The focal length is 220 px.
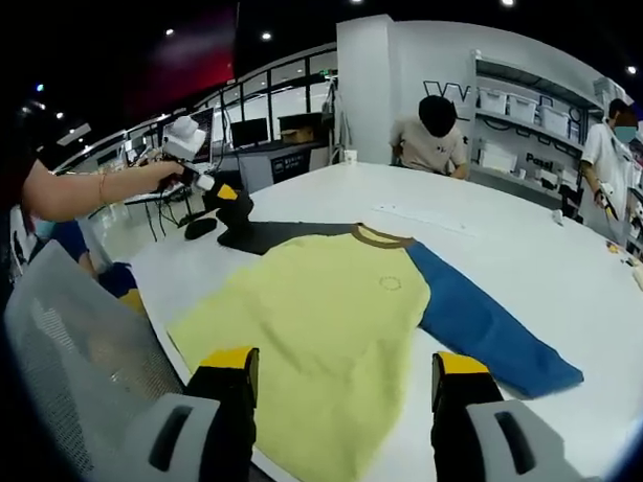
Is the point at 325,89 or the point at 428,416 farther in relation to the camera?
the point at 325,89

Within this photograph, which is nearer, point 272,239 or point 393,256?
point 393,256

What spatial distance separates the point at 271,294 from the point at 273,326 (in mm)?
63

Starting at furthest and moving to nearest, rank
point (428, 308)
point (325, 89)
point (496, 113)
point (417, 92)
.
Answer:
1. point (325, 89)
2. point (417, 92)
3. point (496, 113)
4. point (428, 308)

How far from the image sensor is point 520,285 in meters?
0.280

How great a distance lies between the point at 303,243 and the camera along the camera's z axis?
0.439 metres

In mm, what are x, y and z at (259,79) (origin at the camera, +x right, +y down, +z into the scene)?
(-1360, -3407, 3627)

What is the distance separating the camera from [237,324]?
10.90 inches

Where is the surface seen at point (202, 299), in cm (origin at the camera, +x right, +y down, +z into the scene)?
(-20.1, 9.5, 32.4)

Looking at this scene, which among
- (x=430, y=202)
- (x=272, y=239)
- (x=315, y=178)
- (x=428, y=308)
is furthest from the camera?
(x=315, y=178)

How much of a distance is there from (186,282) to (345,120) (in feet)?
8.508

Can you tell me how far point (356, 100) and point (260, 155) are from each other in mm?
1332

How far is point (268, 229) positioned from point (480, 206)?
0.678m

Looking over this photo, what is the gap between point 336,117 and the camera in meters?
2.358

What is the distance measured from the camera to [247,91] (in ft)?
12.798

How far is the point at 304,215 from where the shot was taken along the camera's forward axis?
1.902 ft

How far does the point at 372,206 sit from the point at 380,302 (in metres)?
0.369

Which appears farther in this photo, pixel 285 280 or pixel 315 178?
pixel 315 178

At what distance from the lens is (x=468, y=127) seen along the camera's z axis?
186.3 cm

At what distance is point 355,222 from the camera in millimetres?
528

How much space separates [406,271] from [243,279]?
0.277 metres

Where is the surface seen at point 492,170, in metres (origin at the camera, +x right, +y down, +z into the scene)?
(1.543, -0.672, 1.504)

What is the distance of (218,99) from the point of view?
14.494 feet
